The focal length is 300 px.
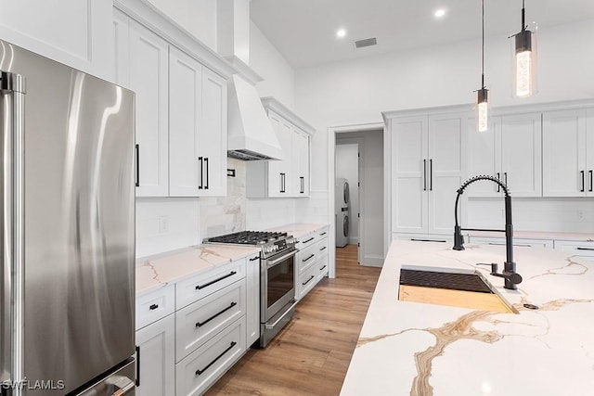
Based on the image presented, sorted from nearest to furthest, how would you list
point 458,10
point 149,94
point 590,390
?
point 590,390, point 149,94, point 458,10

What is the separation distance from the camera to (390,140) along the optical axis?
4172 millimetres

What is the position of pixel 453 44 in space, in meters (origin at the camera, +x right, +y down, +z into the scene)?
(2.24, -2.19, 4.33)

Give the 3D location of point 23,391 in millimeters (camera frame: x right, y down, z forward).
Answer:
(-751, 533, 831)

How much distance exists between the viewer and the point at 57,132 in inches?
35.7

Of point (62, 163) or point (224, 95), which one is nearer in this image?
point (62, 163)

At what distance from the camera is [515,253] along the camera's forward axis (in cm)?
218

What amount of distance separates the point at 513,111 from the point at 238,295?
396 cm

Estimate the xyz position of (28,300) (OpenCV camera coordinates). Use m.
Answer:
(-0.74, 0.28, 0.83)

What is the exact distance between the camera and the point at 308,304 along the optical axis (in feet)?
12.3

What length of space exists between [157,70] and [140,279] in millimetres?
1332

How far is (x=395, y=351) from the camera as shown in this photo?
2.68 ft

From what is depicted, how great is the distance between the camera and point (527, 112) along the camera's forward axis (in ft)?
12.4

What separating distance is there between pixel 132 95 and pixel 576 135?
185 inches

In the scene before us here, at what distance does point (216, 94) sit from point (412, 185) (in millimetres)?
2772

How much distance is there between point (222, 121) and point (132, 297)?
1812 millimetres

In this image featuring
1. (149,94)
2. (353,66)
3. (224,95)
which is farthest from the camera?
(353,66)

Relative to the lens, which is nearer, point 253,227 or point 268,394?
point 268,394

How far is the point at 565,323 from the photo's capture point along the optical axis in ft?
3.25

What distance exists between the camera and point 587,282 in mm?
1454

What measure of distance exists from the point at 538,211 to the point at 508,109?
1416mm

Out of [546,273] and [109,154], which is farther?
[546,273]

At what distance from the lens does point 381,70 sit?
470 cm
